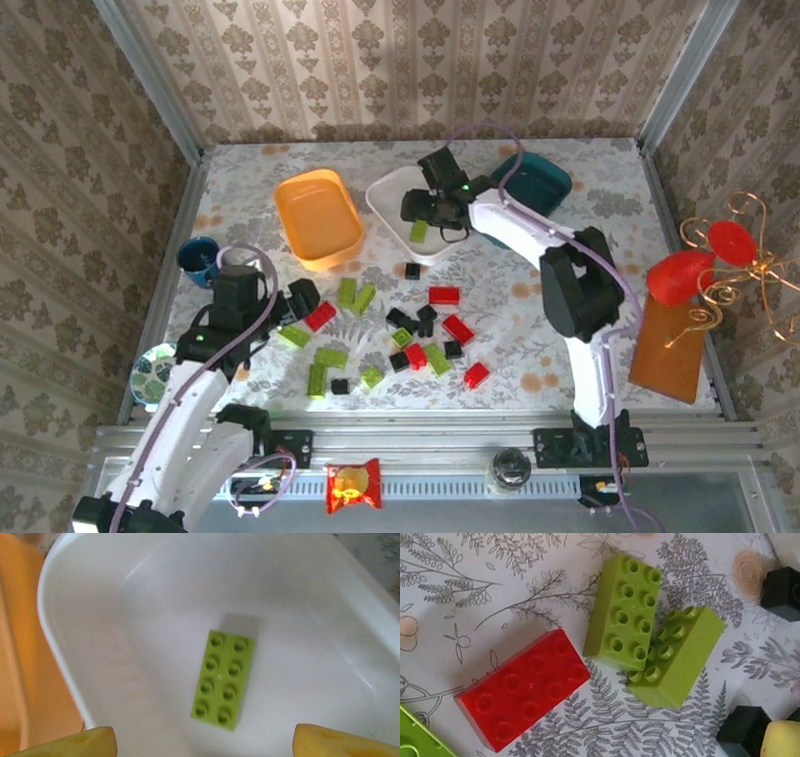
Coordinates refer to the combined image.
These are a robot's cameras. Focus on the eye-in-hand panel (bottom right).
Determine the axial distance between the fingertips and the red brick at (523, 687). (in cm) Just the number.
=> 9.1
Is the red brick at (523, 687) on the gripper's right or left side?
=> left
